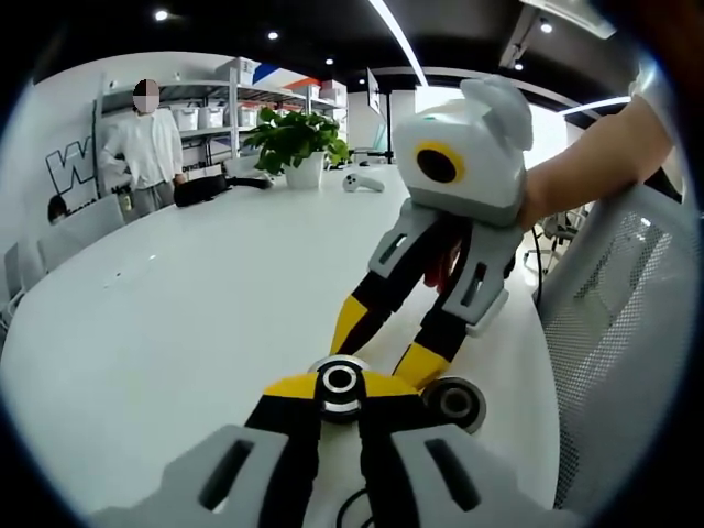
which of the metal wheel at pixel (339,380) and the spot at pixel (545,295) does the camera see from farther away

The spot at pixel (545,295).

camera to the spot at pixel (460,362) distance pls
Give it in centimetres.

~14.9cm.

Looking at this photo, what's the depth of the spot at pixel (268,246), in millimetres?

~335mm.

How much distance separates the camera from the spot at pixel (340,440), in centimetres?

~10.4cm.

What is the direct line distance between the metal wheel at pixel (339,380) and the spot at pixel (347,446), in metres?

~0.041m.

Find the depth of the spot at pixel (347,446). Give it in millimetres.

~101mm.

